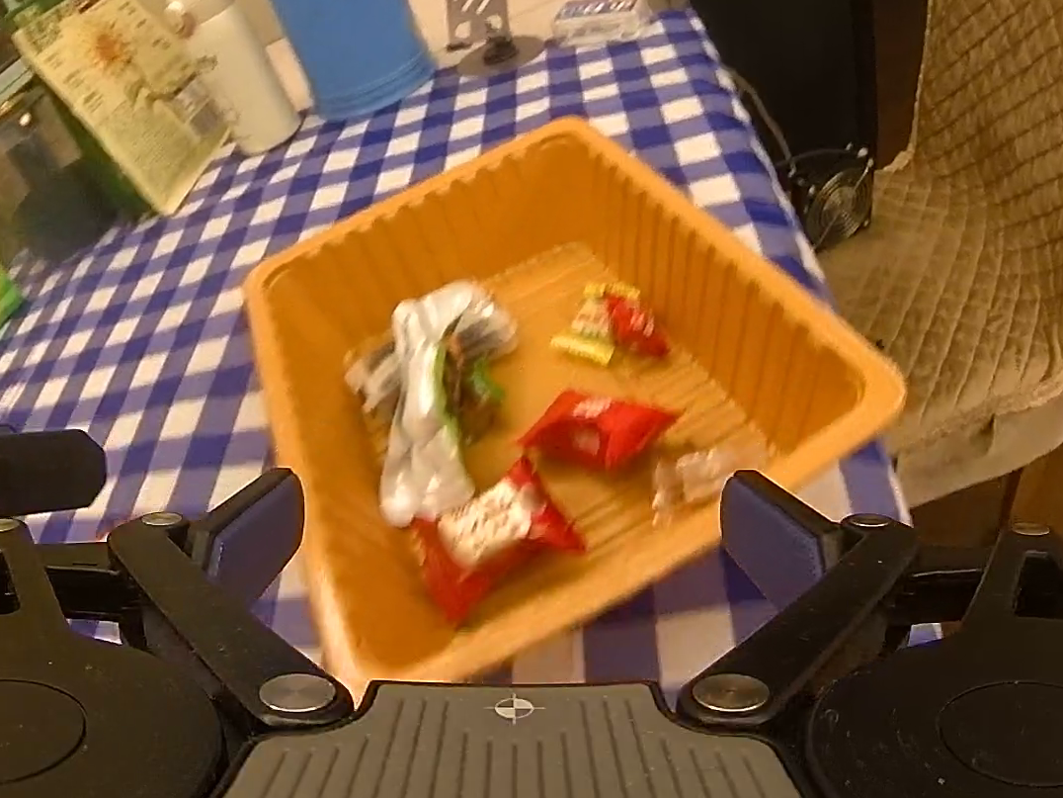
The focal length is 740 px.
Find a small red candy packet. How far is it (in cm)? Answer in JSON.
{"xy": [594, 432], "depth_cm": 30.5}
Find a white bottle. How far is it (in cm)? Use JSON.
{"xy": [204, 13], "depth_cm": 60.1}
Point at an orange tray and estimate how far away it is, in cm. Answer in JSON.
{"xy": [555, 210], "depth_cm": 43.8}
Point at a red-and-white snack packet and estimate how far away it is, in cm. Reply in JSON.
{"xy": [473, 544], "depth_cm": 27.6}
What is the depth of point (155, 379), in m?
0.469
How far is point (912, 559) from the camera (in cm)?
7.8
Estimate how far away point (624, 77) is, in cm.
59.6
